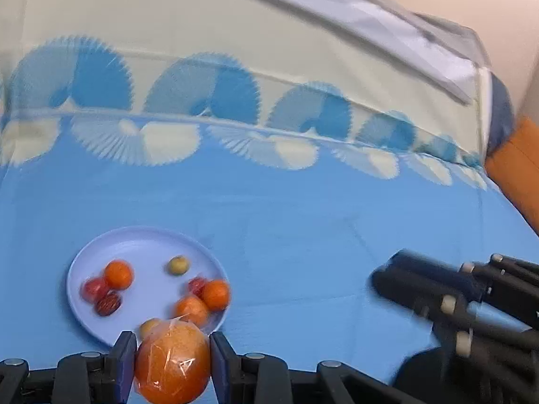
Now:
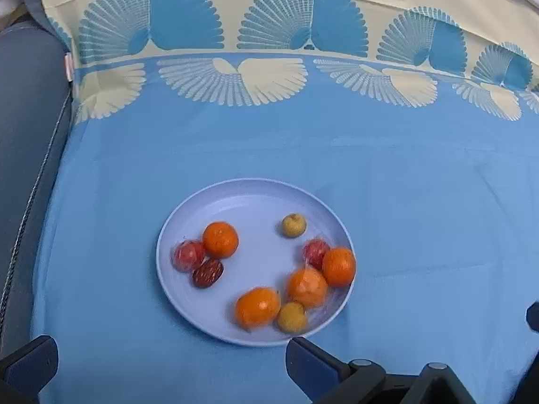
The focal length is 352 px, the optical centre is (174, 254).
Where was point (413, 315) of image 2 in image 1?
[281, 335]
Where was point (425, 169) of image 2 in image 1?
[297, 221]
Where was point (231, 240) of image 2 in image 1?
[128, 275]
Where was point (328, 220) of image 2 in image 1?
[207, 262]
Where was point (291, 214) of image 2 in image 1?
[177, 256]
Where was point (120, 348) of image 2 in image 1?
[38, 360]
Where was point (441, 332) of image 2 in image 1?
[308, 347]
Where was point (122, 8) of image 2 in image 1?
[50, 65]
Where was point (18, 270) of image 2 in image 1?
out of view
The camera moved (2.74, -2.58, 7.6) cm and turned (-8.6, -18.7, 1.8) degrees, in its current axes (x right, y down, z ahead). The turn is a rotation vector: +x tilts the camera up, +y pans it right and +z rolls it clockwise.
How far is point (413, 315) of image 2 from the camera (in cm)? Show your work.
Same point in image 1: (281, 335)
Lens distortion: too large to triangulate
Depth by eye ≈ 29.4 cm
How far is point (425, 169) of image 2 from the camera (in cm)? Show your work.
Same point in image 1: (297, 221)
Lens distortion: too large to triangulate
Depth by eye ≈ 40.4 cm
